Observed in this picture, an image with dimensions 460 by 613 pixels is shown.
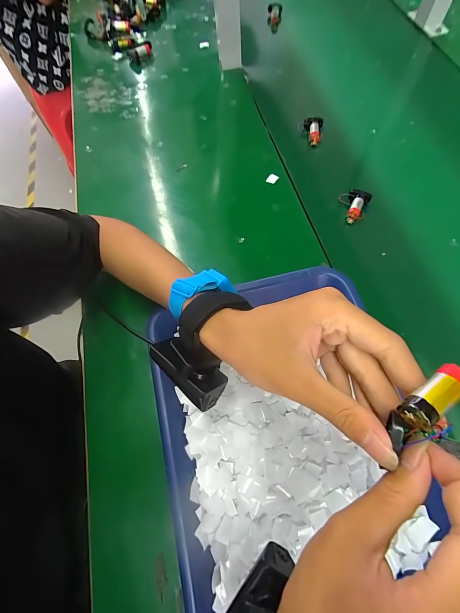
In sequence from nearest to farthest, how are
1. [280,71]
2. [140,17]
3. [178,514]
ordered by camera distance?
[178,514]
[280,71]
[140,17]

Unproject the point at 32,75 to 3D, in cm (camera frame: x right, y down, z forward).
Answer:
(-68.1, -79.7, 100.6)

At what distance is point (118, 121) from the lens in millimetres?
548

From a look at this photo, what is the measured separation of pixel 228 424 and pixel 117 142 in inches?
20.07

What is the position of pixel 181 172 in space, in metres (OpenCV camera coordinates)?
(-0.081, -0.223, 0.487)

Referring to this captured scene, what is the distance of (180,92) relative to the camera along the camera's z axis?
0.59 m

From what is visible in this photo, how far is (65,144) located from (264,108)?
106.4cm

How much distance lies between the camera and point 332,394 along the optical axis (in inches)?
6.54

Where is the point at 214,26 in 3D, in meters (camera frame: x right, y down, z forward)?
(-0.035, -0.633, 0.658)

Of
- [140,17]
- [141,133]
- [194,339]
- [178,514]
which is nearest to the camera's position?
[194,339]

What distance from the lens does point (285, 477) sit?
0.932 ft

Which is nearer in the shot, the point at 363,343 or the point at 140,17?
the point at 363,343

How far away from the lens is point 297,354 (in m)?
0.18

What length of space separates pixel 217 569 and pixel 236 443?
104 mm

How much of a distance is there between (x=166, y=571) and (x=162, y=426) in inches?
4.99

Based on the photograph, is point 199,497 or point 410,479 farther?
point 199,497

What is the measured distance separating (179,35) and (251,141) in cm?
38.1

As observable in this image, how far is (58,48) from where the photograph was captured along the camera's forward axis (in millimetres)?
943

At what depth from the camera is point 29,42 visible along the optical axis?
905 mm

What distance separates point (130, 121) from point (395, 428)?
63.3 cm

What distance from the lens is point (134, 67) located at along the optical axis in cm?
62.5

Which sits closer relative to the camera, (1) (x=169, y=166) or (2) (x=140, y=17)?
(1) (x=169, y=166)

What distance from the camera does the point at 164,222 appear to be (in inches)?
17.23
